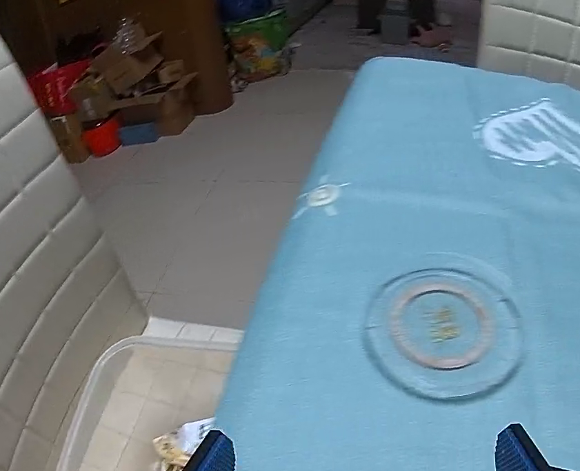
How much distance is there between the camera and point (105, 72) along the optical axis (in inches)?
74.91

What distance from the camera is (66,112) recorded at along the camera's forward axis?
78.61 inches

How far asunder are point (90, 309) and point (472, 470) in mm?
507

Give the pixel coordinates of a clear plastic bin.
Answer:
(103, 377)

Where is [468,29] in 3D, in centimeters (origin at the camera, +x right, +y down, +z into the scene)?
(143.7, -189.2, 318.1)

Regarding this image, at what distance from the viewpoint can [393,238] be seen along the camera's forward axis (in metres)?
0.269

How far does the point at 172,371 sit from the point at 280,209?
1.137m

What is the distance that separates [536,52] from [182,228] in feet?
4.284

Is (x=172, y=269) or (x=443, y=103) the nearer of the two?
(x=443, y=103)

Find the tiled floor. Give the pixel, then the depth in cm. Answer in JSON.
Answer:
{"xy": [200, 163], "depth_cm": 186.9}

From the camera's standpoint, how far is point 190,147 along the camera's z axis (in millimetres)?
2007

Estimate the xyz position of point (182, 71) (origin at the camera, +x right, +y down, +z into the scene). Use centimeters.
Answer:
(-58.3, -87.3, 207.1)

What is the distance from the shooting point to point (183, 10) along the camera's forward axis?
6.114 feet

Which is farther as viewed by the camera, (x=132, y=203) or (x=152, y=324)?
(x=132, y=203)

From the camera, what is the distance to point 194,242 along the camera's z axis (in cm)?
148.6

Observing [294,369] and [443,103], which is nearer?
[294,369]

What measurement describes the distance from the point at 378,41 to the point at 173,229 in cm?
223.8

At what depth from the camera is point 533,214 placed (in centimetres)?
27.2

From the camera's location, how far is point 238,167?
1.799 metres
